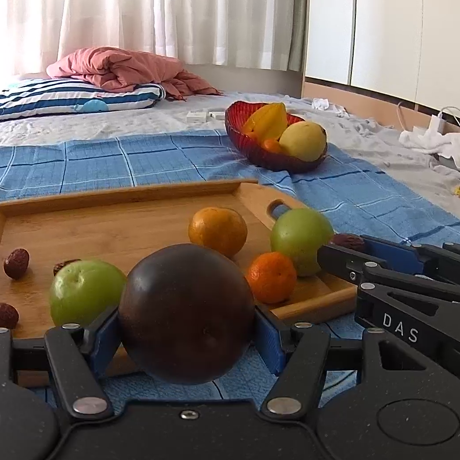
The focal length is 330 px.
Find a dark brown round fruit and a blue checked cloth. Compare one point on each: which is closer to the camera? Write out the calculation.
Dark brown round fruit: at (186, 313), depth ≈ 12.0 cm
Blue checked cloth: at (101, 158), depth ≈ 57.7 cm
Comparison: 12.0 < 57.7
Closer: dark brown round fruit
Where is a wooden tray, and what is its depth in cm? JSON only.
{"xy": [119, 225], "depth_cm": 36.0}
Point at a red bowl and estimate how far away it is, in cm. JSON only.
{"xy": [272, 158], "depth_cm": 56.4}
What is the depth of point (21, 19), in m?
1.24
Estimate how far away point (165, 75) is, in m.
1.33
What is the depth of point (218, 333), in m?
0.12
